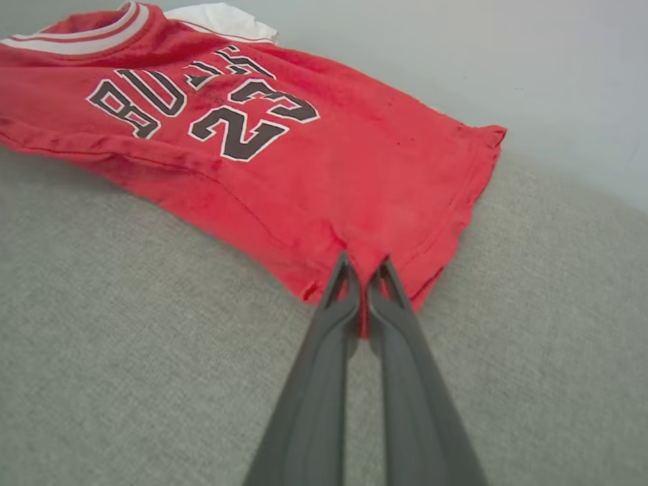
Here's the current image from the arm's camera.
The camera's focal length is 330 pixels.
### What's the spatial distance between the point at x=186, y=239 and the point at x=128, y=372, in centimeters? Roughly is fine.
~8 cm.

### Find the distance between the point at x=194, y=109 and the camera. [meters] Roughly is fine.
~0.28 m.

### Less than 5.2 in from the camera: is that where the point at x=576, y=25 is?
No.

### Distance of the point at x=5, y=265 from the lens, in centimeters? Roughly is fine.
~20 cm.

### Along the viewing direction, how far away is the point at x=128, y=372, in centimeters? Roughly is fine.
~17 cm.

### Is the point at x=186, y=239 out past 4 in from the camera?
Yes.

